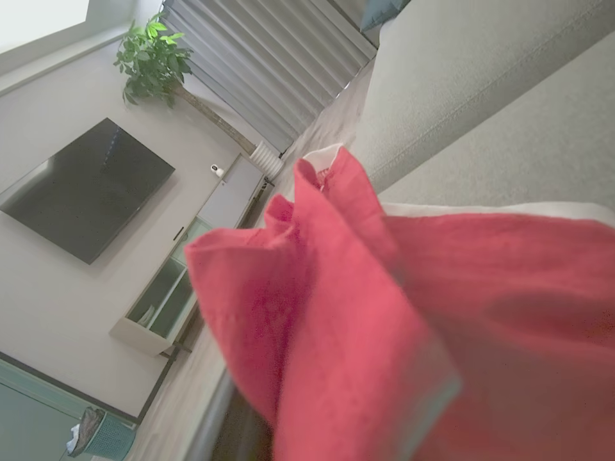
> What's the distance from my viewpoint to the spot at pixel column 475, row 179? Answer in cm.
around 28 cm
> What's the spatial distance between the spot at pixel column 100, row 29 and the spot at pixel column 13, row 38? Answer in cm.
around 107 cm
> Please tell me the depth of the spot at pixel column 37, row 243 as seen from the camera. Answer in cm.
around 200 cm
> Of the spot at pixel column 13, row 228 and the spot at pixel column 211, row 63, which has the smaller depth?
the spot at pixel column 13, row 228
> how far away is the spot at pixel column 2, row 419 from the camera in this shot
Answer in cm.
around 179 cm
> How far back from the lens is the spot at pixel column 100, row 29? Answer in cm.
around 318 cm
